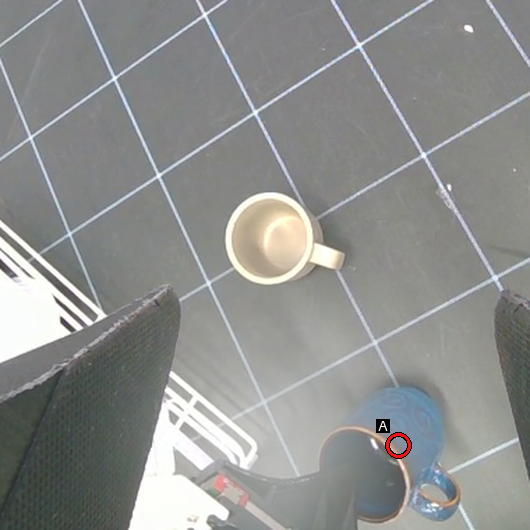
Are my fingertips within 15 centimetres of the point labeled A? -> Nope.
